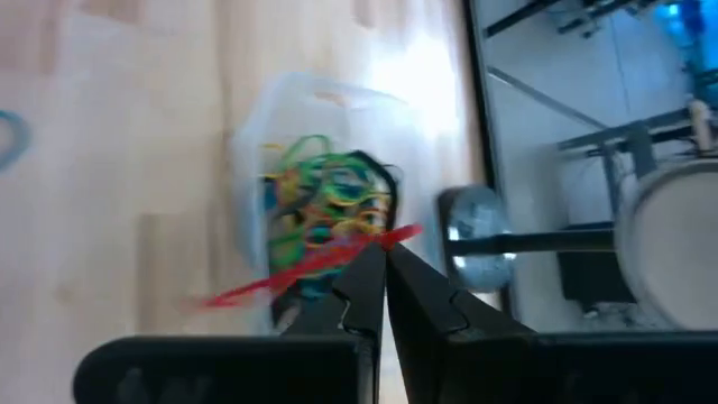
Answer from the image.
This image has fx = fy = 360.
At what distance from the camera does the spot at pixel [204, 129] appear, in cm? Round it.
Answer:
27 cm
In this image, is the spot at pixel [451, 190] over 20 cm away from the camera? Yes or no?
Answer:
Yes
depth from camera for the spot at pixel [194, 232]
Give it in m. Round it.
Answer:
0.25 m
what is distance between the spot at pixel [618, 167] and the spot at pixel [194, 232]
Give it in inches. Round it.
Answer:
135 in
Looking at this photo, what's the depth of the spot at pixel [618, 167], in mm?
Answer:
2883 mm
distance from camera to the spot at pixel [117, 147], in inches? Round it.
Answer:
9 in
